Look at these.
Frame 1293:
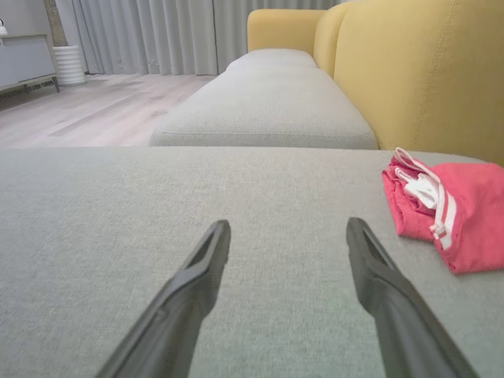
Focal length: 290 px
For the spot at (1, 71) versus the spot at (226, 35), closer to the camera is the spot at (1, 71).
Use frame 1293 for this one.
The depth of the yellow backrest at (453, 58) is forty-nine centimetres.
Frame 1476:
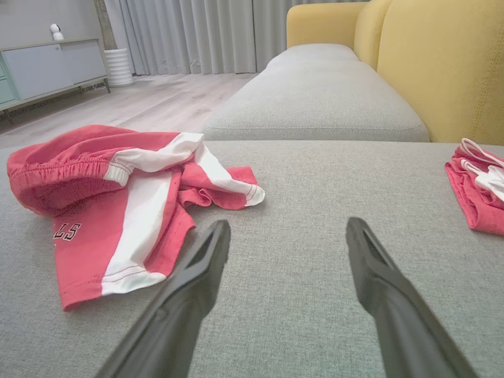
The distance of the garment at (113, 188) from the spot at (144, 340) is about twenty-four centimetres.
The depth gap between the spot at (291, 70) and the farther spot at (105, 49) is two hundred seventeen centimetres.
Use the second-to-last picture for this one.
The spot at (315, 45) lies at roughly two hundred thirty-one centimetres from the camera.
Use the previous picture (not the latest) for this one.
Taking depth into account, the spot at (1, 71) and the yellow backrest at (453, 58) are two hundred ninety-six centimetres apart.
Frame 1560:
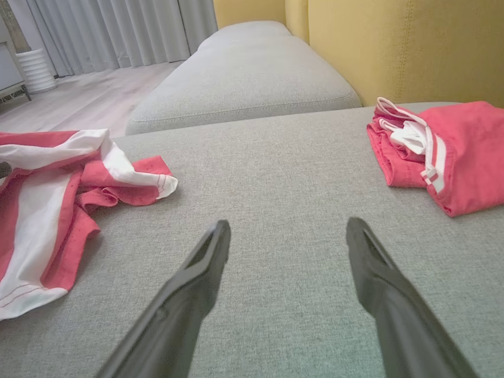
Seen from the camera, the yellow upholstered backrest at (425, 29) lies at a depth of forty-nine centimetres.
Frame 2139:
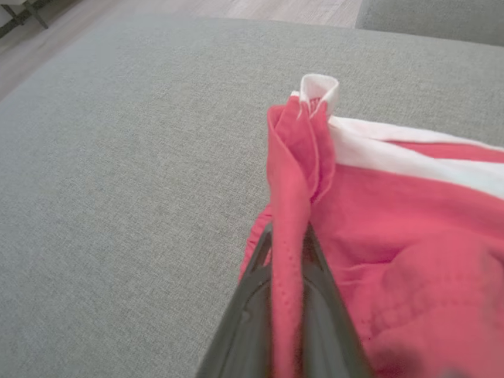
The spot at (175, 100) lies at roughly twenty-eight centimetres from the camera.
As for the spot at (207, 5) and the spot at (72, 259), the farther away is the spot at (207, 5).
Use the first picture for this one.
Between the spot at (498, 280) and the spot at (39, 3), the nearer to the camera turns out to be the spot at (498, 280).
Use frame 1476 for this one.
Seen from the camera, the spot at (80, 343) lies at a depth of nineteen centimetres.
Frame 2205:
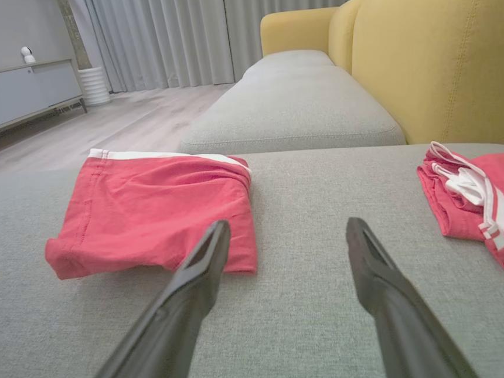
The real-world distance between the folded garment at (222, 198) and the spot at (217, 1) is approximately three hundred eighty-five centimetres.
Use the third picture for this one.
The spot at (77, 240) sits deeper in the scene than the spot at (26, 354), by five centimetres.
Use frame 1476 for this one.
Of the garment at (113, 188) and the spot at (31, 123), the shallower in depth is the garment at (113, 188).
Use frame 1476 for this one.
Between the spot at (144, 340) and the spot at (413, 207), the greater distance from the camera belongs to the spot at (413, 207).
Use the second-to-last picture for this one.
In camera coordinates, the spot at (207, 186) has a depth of twenty centimetres.
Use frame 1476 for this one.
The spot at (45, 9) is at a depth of two hundred seventy-two centimetres.
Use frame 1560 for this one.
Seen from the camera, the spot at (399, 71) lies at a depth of fifty-five centimetres.
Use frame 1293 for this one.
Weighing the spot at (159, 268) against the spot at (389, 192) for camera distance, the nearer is the spot at (159, 268).
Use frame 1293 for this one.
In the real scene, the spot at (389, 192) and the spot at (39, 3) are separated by three hundred ninety-four centimetres, point to point.
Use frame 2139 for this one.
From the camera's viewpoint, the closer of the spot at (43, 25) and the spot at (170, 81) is the spot at (170, 81).
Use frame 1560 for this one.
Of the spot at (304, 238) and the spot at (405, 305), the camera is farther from the spot at (304, 238).
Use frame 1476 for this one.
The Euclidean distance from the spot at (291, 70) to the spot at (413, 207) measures one hundred five centimetres.
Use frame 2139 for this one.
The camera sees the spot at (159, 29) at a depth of forty-one centimetres.
